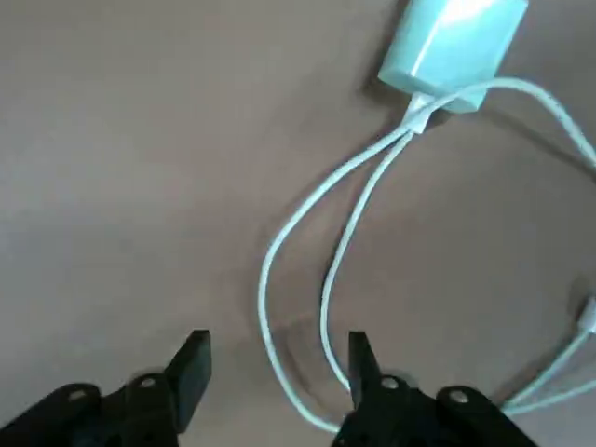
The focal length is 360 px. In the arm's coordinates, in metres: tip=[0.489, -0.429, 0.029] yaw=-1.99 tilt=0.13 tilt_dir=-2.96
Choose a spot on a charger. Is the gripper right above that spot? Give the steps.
Charger: pixel (453, 43)
Where the gripper would land: (280, 311)
Error right in the picture ≈ 0.070 m
Error up in the picture ≈ 0.123 m
Picture right, in the arm's axes = (cos(yaw), sin(yaw)) = (cos(-1.99), sin(-1.99)) = (-0.407, -0.913)
Picture up, in the arm's axes = (-sin(yaw), cos(yaw)) = (0.913, -0.407)
Move = error right × picture right + error up × picture up = 0.070 × (-0.407, -0.913) + 0.123 × (0.913, -0.407) = (0.084, -0.114) m
Target = tip + move = (0.489, -0.429) + (0.084, -0.114) = (0.573, -0.543) m
Distance to move = √(0.084² + (-0.114)²) = 0.142 m
Lined up (within 0.02 m)? 0.142 ≥ 0.02, so no
